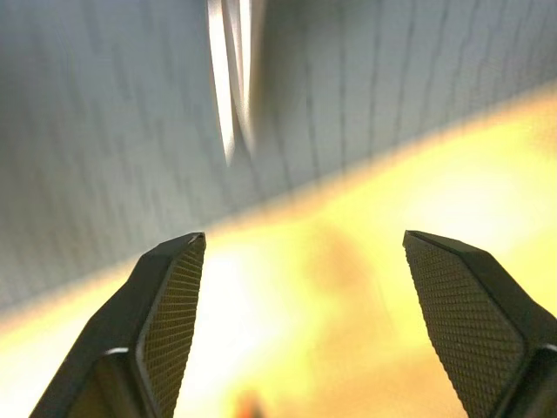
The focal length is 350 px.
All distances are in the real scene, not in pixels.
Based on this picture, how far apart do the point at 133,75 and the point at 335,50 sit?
117 mm

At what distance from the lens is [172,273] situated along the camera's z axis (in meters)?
0.074

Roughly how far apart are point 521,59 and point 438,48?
0.092 meters

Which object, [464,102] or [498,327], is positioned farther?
[464,102]

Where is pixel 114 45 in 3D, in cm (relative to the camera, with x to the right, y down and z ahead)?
(-7.9, -8.1, 16.5)

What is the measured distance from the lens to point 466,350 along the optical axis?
0.073 metres

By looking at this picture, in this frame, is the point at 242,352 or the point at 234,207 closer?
the point at 242,352

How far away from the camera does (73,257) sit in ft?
0.908

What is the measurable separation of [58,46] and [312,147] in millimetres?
169

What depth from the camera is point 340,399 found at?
8.16 inches

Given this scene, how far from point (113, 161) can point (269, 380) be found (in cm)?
17.4

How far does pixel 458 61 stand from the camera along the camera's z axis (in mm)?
249

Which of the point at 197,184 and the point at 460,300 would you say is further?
the point at 197,184

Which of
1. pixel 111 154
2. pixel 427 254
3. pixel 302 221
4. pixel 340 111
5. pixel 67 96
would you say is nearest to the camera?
pixel 427 254

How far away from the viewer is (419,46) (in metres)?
0.228

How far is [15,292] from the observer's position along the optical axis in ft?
0.943

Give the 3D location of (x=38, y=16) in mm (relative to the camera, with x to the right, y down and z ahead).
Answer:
(-105, -86, 150)

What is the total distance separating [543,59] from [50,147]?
371mm

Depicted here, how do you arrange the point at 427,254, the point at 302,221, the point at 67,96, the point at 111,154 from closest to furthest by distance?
the point at 427,254
the point at 67,96
the point at 111,154
the point at 302,221

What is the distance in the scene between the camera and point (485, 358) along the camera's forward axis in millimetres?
67

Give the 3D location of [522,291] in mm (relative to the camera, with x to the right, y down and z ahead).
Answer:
(49, 16, 68)

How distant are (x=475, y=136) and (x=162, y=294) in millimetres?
306

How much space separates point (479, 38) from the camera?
0.241m
